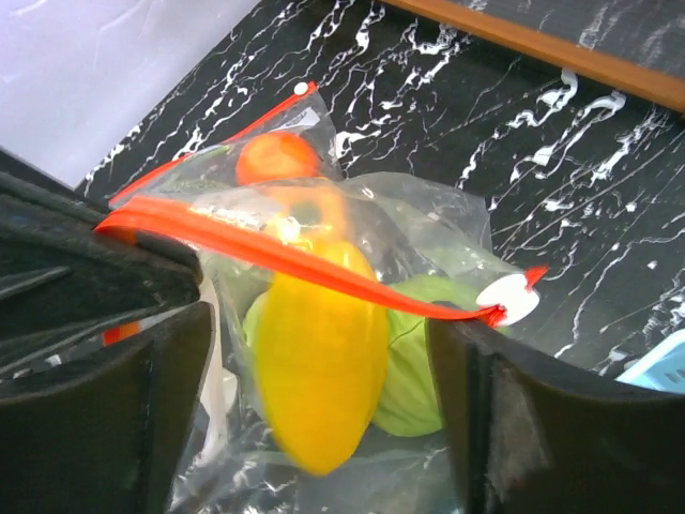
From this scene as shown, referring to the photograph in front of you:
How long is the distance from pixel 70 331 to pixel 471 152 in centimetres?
34.8

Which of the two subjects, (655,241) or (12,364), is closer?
(12,364)

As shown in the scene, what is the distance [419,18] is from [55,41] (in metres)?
0.398

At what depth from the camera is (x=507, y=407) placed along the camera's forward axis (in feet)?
0.267

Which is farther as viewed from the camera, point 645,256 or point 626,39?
point 626,39

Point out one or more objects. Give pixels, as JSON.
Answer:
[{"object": "light-green cabbage ball", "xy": [412, 375]}, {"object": "red zipper", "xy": [300, 262]}]

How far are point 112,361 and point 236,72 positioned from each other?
50.4cm

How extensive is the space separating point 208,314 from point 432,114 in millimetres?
342

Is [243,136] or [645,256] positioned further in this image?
[243,136]

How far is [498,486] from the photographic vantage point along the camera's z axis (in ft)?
0.283

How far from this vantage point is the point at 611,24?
0.386 metres

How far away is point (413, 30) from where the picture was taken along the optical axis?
0.454m

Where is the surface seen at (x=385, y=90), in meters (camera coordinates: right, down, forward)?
(0.044, -0.177, 0.437)

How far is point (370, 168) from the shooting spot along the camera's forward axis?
0.408 metres

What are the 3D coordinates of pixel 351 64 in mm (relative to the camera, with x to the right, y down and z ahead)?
(9, -217, 463)

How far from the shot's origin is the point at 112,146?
53.6 cm

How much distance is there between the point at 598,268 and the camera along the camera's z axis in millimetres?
318

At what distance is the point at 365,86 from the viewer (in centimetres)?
44.7
